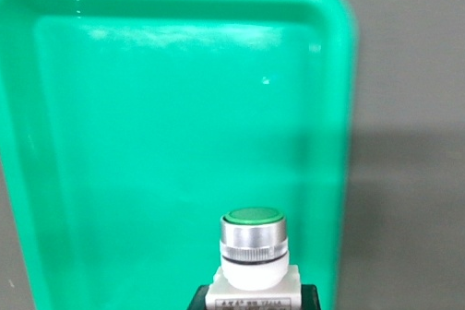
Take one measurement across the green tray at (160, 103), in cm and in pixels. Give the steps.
Actual size: about 26.8 cm
Edges: (2, 162), (345, 162)
Size in pixels = 345 - 2 = 343 px
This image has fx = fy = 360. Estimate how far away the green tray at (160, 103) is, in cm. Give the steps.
Depth = focal length * actual size / size in pixels = 360 * 26.8 / 343 = 28.1 cm
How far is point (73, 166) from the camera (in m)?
0.305
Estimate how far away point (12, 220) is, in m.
0.323
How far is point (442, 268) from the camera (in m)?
0.331
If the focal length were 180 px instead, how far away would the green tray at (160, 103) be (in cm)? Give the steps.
Depth = focal length * actual size / size in pixels = 180 * 26.8 / 343 = 14.1 cm
